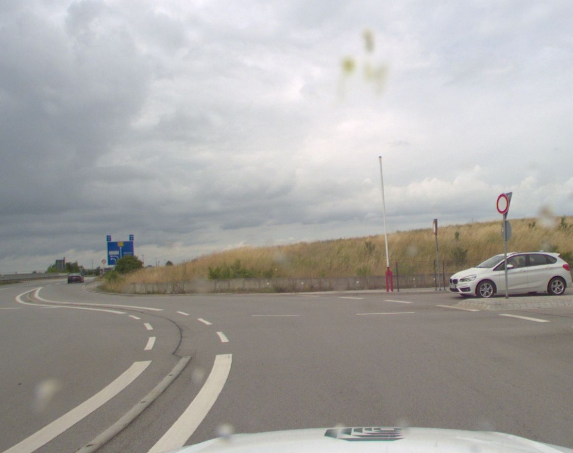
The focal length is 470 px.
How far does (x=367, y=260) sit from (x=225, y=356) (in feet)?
74.6

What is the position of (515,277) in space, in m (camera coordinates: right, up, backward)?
(7.82, -1.72, -14.96)

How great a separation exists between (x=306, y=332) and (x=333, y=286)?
1567 centimetres

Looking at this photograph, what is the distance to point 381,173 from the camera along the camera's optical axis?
20.3 meters

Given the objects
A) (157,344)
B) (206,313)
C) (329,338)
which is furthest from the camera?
(206,313)

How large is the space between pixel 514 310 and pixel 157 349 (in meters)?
8.96

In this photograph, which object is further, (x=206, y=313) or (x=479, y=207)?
(x=206, y=313)

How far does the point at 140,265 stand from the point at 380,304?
56012 mm

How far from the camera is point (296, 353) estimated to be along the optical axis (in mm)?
7576

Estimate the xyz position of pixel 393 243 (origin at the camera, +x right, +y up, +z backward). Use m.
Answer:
(8.36, -1.25, -35.14)

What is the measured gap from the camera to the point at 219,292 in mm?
27930

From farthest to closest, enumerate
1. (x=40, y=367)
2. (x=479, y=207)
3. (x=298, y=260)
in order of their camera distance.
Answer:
(x=298, y=260)
(x=479, y=207)
(x=40, y=367)

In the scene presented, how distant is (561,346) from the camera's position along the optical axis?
22.0 ft

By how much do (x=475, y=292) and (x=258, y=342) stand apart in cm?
913

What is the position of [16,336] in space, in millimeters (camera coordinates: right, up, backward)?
(-6154, -2574, -12006)

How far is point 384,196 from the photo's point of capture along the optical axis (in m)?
20.2

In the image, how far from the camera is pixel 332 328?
10.2 meters

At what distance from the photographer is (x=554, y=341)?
23.6 feet

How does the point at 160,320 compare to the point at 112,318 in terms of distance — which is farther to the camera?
the point at 112,318

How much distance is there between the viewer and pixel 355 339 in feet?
28.0

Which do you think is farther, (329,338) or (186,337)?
(186,337)

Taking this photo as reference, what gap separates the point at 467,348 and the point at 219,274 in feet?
78.2

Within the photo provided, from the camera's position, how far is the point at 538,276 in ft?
49.1
